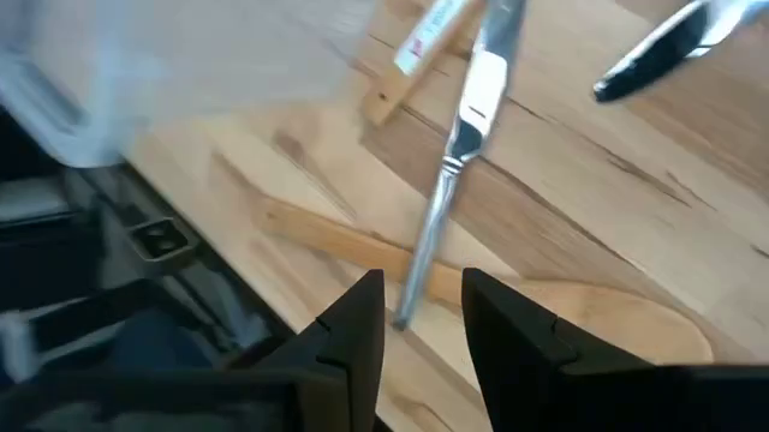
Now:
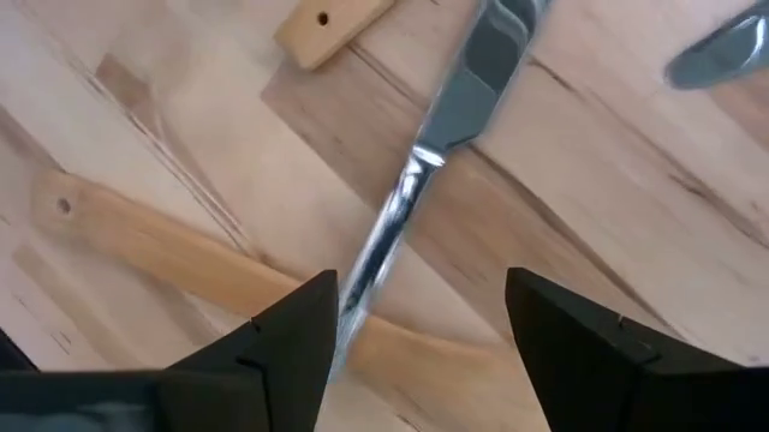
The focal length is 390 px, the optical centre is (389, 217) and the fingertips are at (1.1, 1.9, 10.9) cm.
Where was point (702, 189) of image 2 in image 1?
[632, 167]
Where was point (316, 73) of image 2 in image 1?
[386, 126]
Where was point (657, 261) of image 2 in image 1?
[610, 217]
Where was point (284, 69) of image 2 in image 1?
[367, 126]
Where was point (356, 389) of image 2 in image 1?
[436, 309]
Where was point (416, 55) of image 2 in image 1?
[437, 107]
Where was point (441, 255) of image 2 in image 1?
[473, 225]
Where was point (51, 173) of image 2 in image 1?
[259, 197]
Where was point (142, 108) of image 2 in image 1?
[299, 156]
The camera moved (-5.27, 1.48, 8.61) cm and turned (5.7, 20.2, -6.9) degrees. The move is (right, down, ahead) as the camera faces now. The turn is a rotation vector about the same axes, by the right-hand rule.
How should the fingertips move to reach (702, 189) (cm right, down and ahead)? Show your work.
In image 1: (632, 167)
Lens distortion: small
With the camera's turn undone = (632, 167) rotated by (-5.7, -20.2, 6.9) degrees = (471, 228)
Disparity in x = 471 − 702 = -231 px
Pixels from centre = 471 − 389 = 82 px
Depth = (focal length × move right − pixels from centre × move ahead) ÷ disparity = (390 × (-5.27) − 82 × 8.61) ÷ (-231) = (-2055.3 − 706.02) ÷ (-231) = -2761.32 ÷ (-231) = 12.0 cm
Right of the camera ≈ 9.8 cm
Down from the camera ≈ -0.9 cm
From the fingertips = (right, down, depth) − fingertips = (9.8, -0.9, 12.0) − (1.1, 1.9, 10.9) = (8.7, -2.8, 1.1) cm
Between the fingers? no
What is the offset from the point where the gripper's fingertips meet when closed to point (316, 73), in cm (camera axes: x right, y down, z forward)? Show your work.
In image 1: (386, 126)
Lens distortion: small
With the camera's turn undone = (386, 126) rotated by (-5.7, -20.2, 6.9) degrees = (253, 154)
Disparity in y = 154 − 73 = 81 px
Pixels from centre = 154 − 217 = -63 px
Depth = (focal length × move down − pixels from centre × move ahead) ÷ disparity = (390 × 1.48 − (-63) × 8.61) ÷ 81 = (577.2 − (-542.43)) ÷ 81 = 1119.63 ÷ 81 = 13.8 cm
Right of the camera = (x − centre x) × depth ÷ focal length = (316 − 389) × 13.8 ÷ 390 = -2.6 cm
Down from the camera = (y − centre y) × depth ÷ focal length = (73 − 217) × 13.8 ÷ 390 = -5.1 cm
From the fingertips = (right, down, depth) − fingertips = (-2.6, -5.1, 13.8) − (1.1, 1.9, 10.9) = (-3.7, -7.0, 2.9) cm
Between the fingers? no
